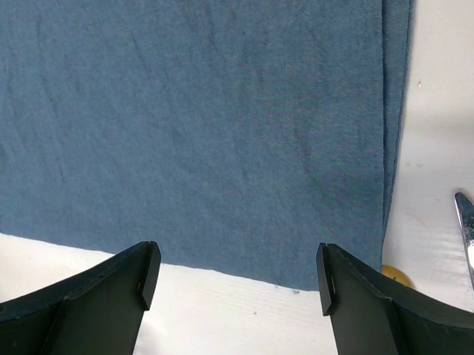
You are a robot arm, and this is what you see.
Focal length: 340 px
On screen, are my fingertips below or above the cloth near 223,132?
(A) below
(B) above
(A)

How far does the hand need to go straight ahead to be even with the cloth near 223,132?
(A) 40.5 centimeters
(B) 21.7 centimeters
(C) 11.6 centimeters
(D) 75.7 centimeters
(C)

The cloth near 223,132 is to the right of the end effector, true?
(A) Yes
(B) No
(B)

